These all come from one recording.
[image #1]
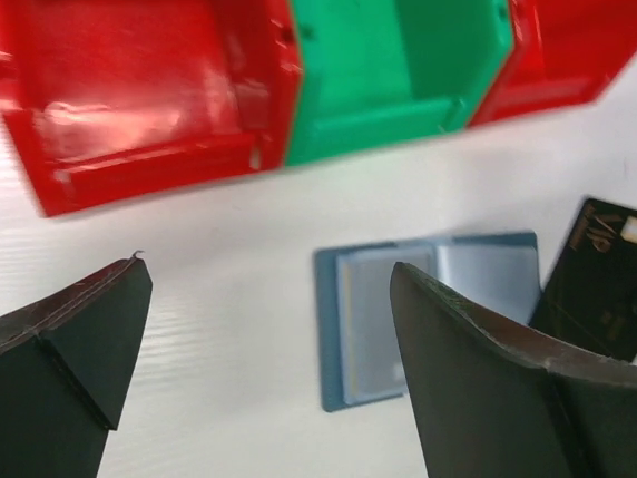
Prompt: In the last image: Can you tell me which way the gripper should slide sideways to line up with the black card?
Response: Right.

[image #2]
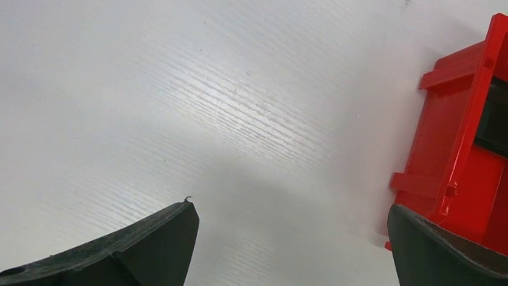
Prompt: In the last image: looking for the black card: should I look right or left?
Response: Right.

